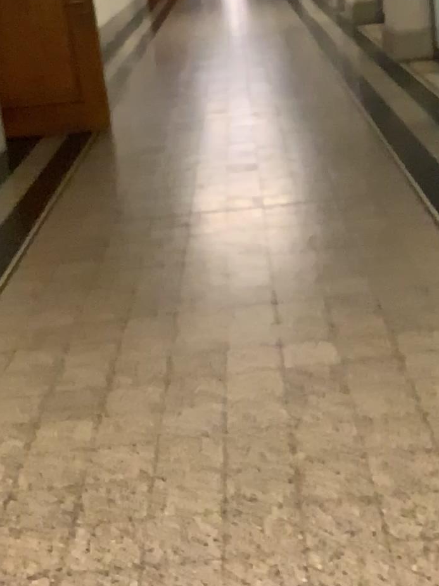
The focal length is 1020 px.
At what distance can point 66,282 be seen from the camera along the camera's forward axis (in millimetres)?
4541

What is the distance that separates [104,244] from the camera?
16.3ft

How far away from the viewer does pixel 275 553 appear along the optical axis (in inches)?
101

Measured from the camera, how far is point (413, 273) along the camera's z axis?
4241mm

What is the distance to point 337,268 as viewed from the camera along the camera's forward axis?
4.38m

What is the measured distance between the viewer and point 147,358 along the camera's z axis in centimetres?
371

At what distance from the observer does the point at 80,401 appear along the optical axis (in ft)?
11.3

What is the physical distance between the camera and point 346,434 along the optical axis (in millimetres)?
3047
